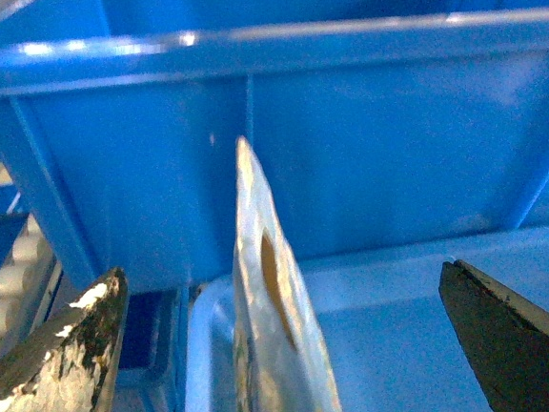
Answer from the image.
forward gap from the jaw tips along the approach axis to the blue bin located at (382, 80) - 4 inches
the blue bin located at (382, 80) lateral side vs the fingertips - right
